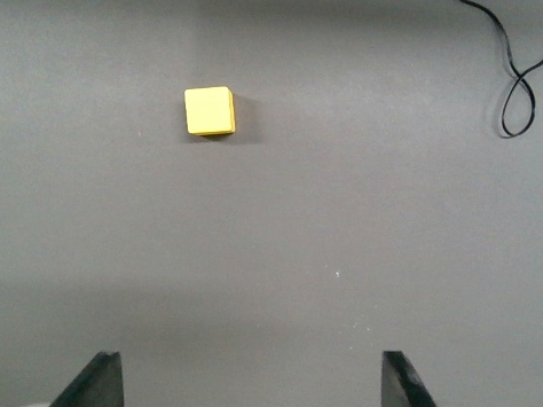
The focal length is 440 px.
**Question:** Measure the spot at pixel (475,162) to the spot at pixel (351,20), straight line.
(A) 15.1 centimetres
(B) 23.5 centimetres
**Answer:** (B) 23.5 centimetres

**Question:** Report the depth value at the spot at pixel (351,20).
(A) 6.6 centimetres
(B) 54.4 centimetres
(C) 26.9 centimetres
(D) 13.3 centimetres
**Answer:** (B) 54.4 centimetres

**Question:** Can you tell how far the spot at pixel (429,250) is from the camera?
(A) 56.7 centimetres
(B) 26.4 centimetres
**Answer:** (A) 56.7 centimetres

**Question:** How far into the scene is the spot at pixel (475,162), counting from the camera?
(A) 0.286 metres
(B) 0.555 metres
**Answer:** (B) 0.555 metres

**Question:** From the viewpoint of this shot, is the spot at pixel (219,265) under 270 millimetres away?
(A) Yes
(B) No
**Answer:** (B) No

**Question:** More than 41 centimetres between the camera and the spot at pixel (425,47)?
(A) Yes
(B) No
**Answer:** (A) Yes

